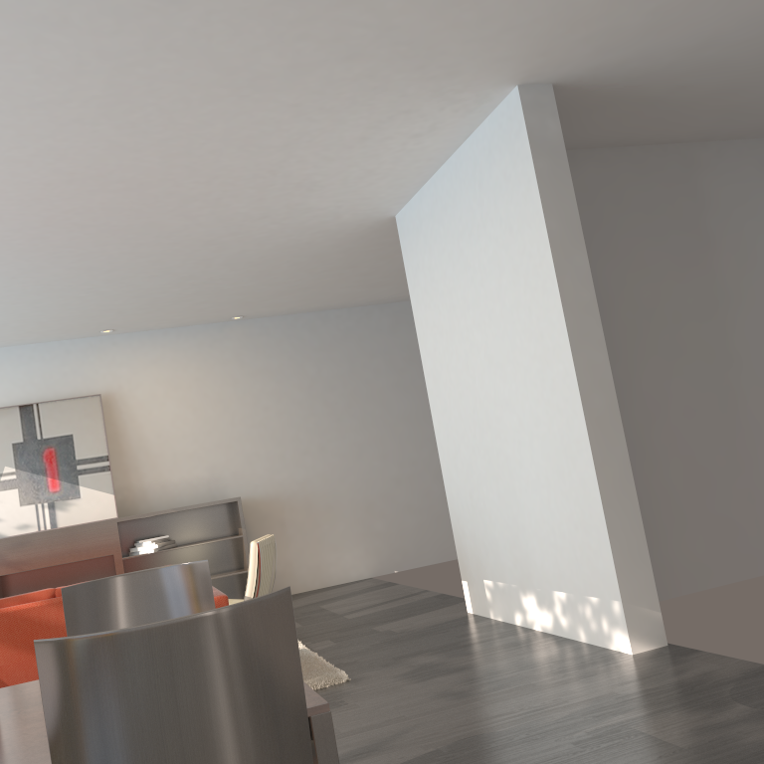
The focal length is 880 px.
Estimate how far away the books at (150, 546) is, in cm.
900.6
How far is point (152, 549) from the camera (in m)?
8.983
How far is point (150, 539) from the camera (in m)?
9.004
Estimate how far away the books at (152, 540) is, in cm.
901.1
